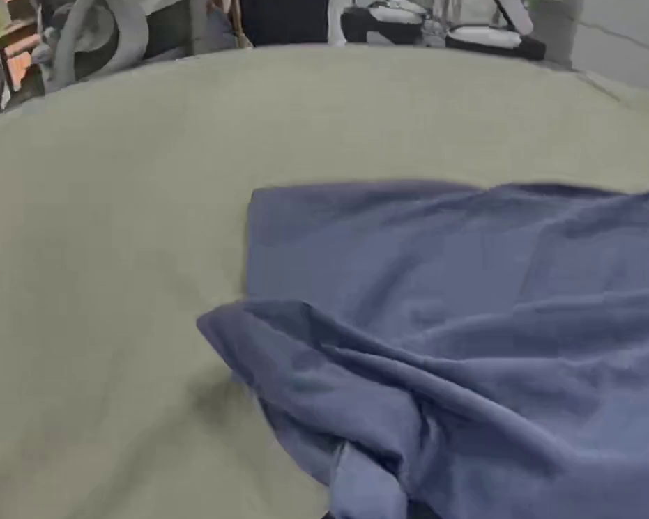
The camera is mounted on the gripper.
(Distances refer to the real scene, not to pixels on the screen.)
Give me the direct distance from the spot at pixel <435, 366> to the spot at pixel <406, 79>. My estimate is 0.551 m.
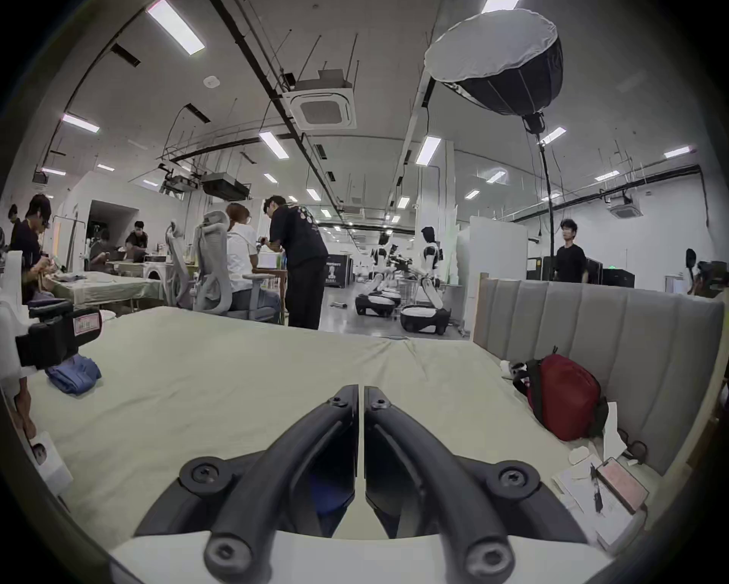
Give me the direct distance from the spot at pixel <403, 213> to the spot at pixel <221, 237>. My estimate is 7.071 m.
